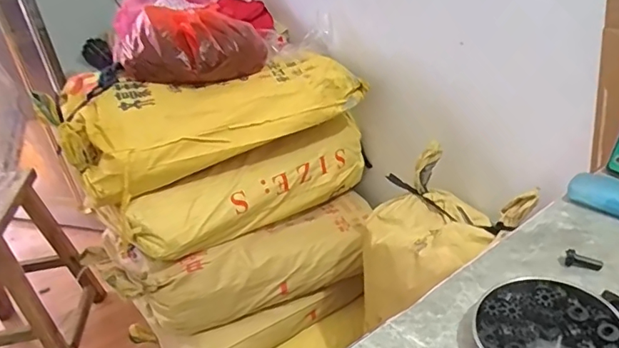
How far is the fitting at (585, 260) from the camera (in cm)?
58.1
